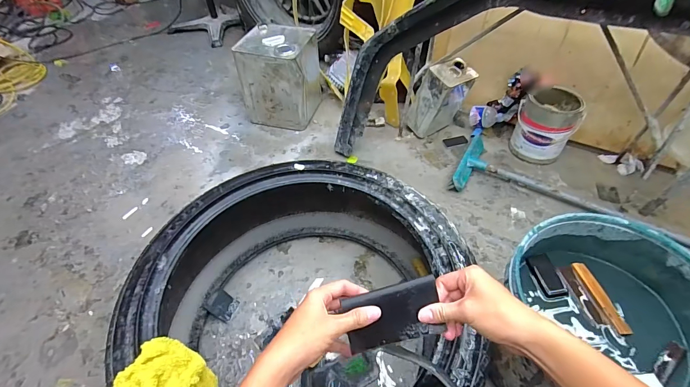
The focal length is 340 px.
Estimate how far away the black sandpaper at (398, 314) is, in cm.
39.5
